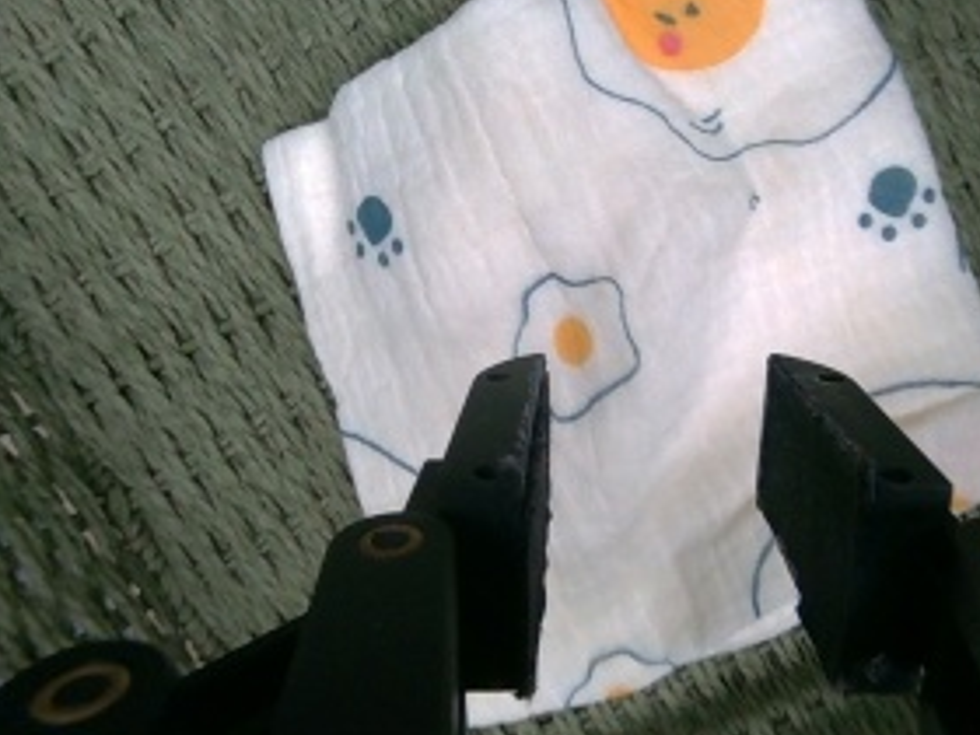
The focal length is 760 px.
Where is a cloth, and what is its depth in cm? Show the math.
Pixel: (614, 187)
Opposite edges: (339, 422), (939, 197)
Size in the image = √((939 - 339)² + (422 - 197)²) = 641 px
Real size ≈ 14.0 cm
Distance from the camera = focal length × real size / size in the image = 760 × 14.0 / 641 = 16.6 cm
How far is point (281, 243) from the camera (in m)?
0.185
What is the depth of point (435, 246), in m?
0.157
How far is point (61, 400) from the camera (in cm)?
19.4
